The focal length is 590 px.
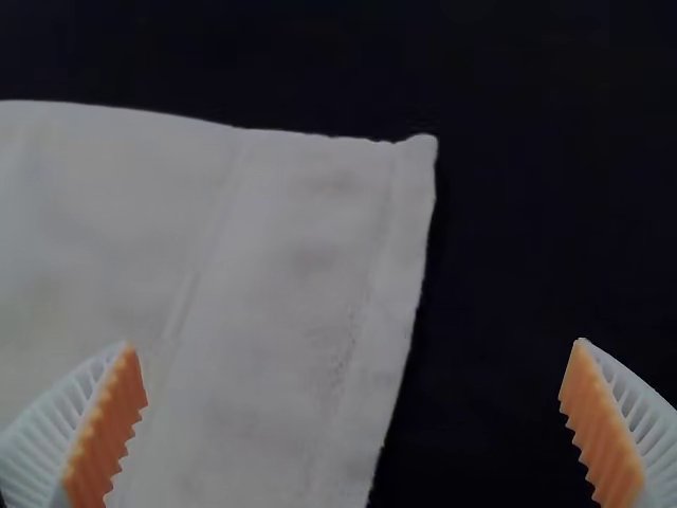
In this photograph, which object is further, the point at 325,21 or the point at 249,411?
the point at 325,21

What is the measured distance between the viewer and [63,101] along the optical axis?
30.3cm

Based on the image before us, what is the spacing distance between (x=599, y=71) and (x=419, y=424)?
0.205m

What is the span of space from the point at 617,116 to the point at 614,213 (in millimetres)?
61

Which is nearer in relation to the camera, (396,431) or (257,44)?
(396,431)

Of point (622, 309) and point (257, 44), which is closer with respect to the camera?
point (622, 309)

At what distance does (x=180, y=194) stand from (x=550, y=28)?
0.218m

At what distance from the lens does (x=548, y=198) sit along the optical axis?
0.229m

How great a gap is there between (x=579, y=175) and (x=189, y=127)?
18.4 cm

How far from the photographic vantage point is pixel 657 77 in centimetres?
26.0

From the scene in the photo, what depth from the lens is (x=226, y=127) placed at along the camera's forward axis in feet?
0.876

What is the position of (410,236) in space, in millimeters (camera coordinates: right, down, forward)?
(25, -12, 225)

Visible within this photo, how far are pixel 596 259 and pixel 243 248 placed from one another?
141 mm

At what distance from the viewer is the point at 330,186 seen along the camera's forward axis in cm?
24.1

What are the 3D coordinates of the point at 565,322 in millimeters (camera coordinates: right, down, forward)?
(80, 20, 201)

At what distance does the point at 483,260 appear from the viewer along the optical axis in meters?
0.218

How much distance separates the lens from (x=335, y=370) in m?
0.201

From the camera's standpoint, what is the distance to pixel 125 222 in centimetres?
24.4

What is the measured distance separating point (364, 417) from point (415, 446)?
0.065ft

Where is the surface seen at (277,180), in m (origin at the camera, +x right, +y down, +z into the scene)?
(-0.029, -0.037, 0.246)

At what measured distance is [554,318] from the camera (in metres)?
0.202
